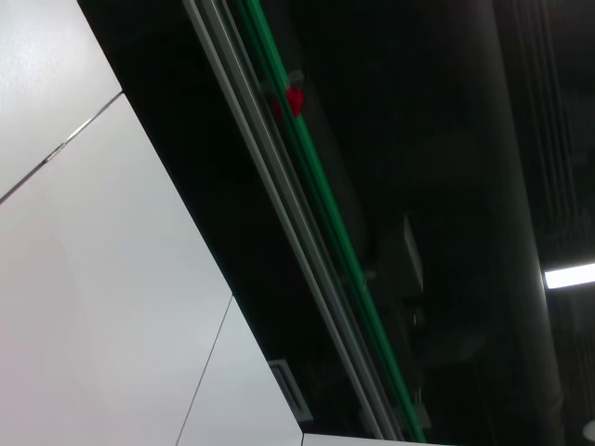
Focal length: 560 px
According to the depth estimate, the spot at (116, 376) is 2 ft from the camera.
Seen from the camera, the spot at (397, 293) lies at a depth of 9 ft.
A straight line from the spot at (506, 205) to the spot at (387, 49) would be 3 ft long.
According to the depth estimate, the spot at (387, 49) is 7 ft from the camera.
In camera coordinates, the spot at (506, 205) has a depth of 8 ft.
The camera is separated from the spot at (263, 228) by 8 ft.
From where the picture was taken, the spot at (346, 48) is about 7 ft away.
